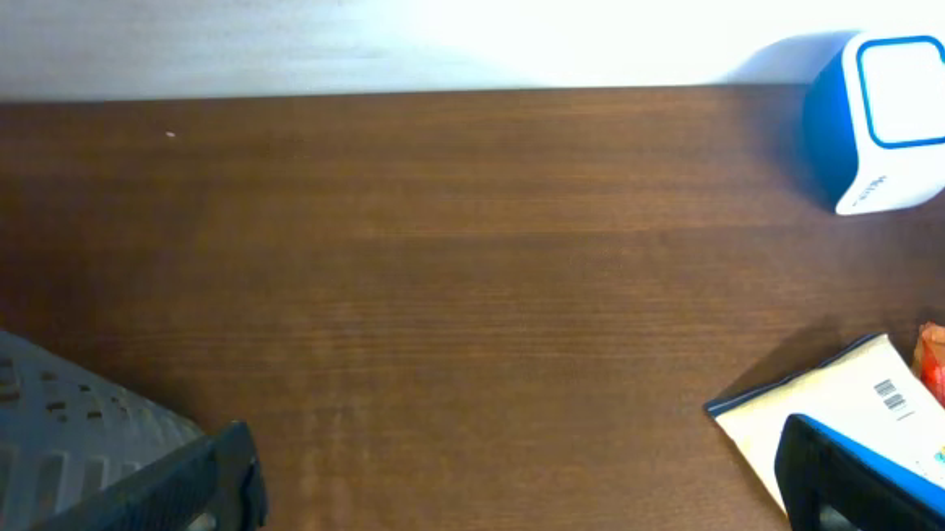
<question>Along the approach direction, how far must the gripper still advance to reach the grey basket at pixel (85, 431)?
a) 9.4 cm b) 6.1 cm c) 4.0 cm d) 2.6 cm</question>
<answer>a</answer>
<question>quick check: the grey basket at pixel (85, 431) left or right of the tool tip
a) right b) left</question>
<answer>b</answer>
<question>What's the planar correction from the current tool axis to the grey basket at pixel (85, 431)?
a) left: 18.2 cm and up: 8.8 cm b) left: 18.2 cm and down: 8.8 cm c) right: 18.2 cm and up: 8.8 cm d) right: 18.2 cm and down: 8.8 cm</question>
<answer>b</answer>
